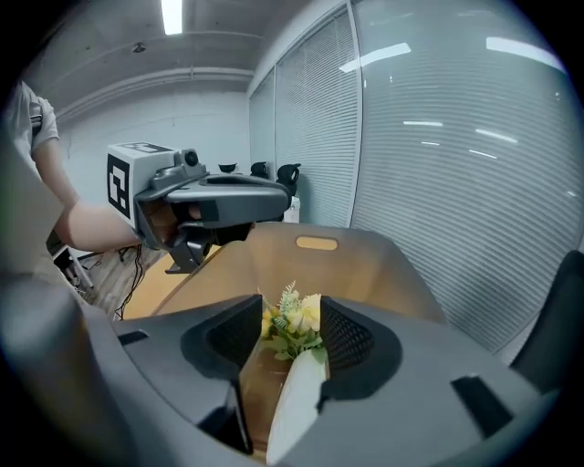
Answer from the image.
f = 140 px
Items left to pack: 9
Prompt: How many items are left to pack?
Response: 9 items

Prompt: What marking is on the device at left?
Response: It has a black and white square marker, like a fiducial tag.

Prompt: Would the flowers @ (294, 319) be more than 47 centimetres from the camera in this shot? Return a boolean.
Response: False

Prompt: Out of pixel (254, 138) and pixel (347, 210), which one is the farther away?
Response: Pixel (254, 138)

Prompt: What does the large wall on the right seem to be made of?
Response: It seems to be made of glass panels with blinds behind them.

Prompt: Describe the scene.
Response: A gripper's dark jaws are around a small bunch of yellow and white flowers with green leaves, over a brownish translucent bin. Another gripper-like device is on the left near a person's arm. The room has white walls, ceiling lights and glass partitions with blinds.

